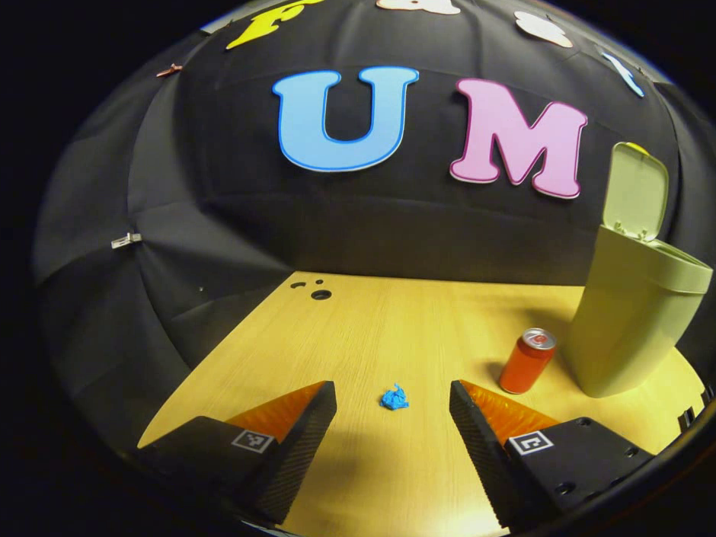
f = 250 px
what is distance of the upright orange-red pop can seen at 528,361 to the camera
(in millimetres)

About 254 mm.

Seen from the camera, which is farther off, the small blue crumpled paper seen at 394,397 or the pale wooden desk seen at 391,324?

It would be the pale wooden desk.

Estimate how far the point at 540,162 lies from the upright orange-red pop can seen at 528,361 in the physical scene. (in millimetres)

Just about 496 mm.

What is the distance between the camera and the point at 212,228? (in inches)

Depth: 24.2 in.

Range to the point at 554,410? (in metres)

Looks like 0.221 m.

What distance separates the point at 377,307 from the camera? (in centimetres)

54.5 cm, roughly.

